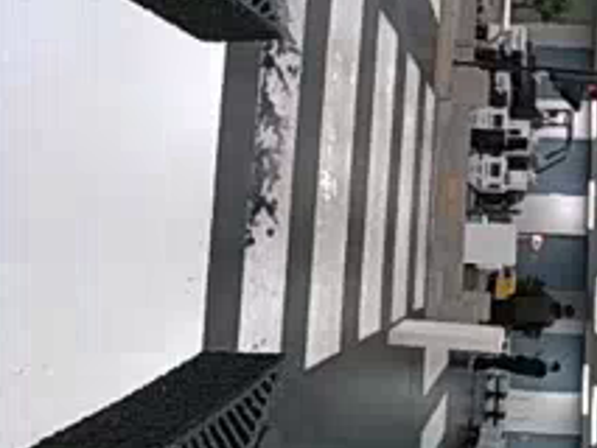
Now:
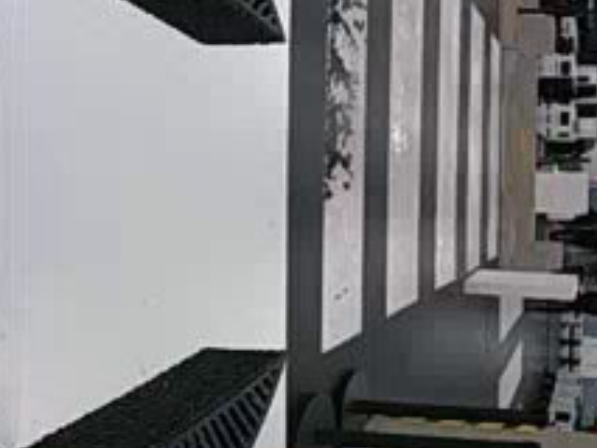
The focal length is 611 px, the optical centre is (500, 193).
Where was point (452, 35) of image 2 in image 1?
[387, 82]
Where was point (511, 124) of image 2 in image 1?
[443, 173]
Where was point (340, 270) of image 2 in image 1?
[259, 319]
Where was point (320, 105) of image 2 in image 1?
[249, 149]
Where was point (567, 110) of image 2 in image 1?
[498, 162]
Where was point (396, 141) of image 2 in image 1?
[325, 187]
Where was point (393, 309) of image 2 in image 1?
[313, 360]
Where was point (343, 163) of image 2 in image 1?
[267, 209]
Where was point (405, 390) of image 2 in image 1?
[321, 447]
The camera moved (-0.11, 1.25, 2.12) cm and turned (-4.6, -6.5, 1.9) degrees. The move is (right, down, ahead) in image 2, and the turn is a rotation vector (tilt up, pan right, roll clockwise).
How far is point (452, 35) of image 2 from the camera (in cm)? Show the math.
Same point in image 1: (387, 82)
Lens distortion: small
Corrected for the turn = (387, 82) rotated by (4.6, 6.5, -1.9) degrees = (452, 35)
Shift in x = 452 - 452 = 0 px, too small to triangulate
Estimated depth ~ 444.9 cm
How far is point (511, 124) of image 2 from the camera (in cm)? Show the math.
Same point in image 1: (443, 173)
Lens distortion: small
Corrected for the turn = (443, 173) rotated by (4.6, 6.5, -1.9) degrees = (511, 125)
Shift in y = 125 - 124 = 1 px, too small to triangulate
Estimated depth ~ 705.1 cm
